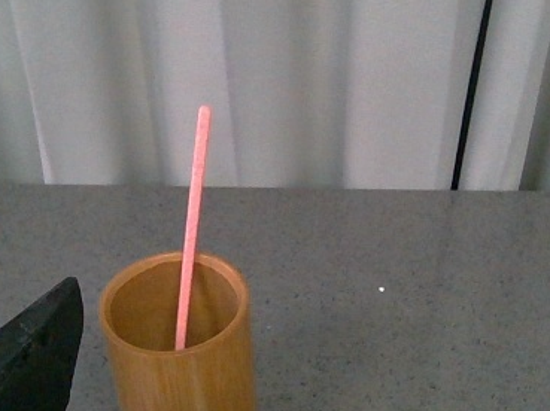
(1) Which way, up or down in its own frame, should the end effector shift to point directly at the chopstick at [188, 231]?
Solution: Move the gripper down.
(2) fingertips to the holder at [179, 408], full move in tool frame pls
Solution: You'd move 0.052 m to the left, 0.191 m down and 0.122 m forward.
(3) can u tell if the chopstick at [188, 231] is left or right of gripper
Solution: Hmm, left.
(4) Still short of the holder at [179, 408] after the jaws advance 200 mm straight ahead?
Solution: no
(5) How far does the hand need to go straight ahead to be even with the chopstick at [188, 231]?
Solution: Roughly 0.202 m ahead of the tips.
